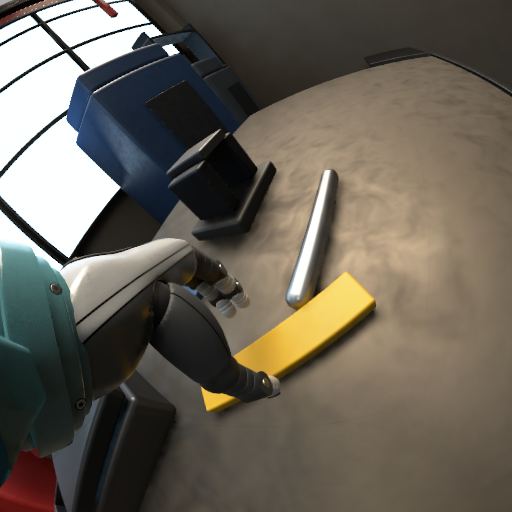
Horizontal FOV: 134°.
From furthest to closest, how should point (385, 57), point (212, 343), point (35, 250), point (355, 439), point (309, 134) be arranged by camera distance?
point (385, 57) → point (35, 250) → point (309, 134) → point (355, 439) → point (212, 343)

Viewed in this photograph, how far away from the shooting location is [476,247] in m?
0.134

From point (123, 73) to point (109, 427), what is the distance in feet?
5.729

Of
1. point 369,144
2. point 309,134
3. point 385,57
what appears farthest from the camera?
point 385,57

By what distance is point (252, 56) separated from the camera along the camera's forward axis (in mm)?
2054

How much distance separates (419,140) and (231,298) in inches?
14.63

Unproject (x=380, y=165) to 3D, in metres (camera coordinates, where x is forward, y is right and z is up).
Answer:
(0.275, 0.188, 0.137)

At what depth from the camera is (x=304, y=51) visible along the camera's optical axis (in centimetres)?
181.9

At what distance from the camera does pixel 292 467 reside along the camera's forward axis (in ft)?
0.401

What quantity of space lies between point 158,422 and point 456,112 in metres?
0.694

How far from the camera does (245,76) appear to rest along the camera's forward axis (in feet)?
7.704

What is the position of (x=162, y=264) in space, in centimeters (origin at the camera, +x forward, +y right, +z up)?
(9.0, -4.1, -0.4)

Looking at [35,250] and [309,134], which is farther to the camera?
[35,250]

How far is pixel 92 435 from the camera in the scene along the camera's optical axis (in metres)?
0.128

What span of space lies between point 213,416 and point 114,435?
127mm

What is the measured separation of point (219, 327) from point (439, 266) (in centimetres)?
19.8

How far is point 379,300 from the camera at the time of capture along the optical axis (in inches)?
6.95

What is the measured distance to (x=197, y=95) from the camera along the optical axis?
131.6 cm

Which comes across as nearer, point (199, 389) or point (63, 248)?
point (199, 389)

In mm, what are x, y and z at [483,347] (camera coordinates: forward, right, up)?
(93, 176, -71)

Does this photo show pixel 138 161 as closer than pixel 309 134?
No

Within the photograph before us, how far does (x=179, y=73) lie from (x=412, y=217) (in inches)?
72.46

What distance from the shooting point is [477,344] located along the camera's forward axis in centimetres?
9.8
